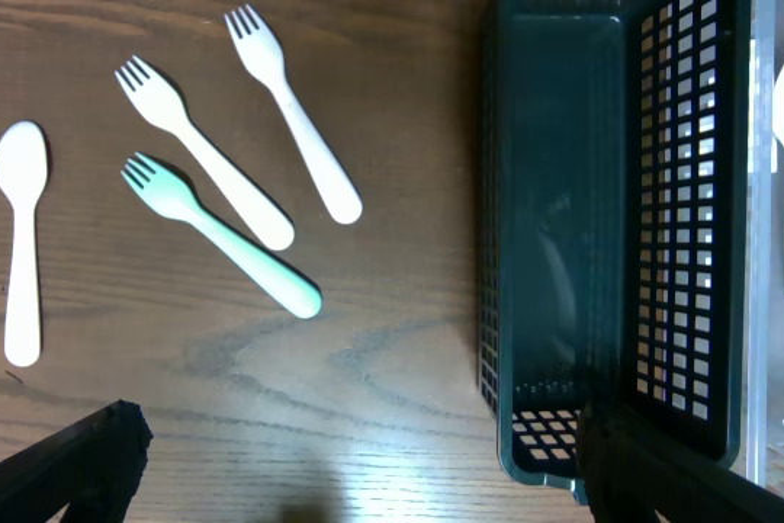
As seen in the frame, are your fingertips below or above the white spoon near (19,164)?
below
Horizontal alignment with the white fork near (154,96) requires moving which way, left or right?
left
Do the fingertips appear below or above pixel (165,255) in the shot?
below
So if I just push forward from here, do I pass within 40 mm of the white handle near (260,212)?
nope
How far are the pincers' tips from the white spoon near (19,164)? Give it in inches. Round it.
~13 in
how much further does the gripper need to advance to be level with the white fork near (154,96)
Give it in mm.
~249 mm
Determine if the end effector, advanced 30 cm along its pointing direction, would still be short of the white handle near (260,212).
nope
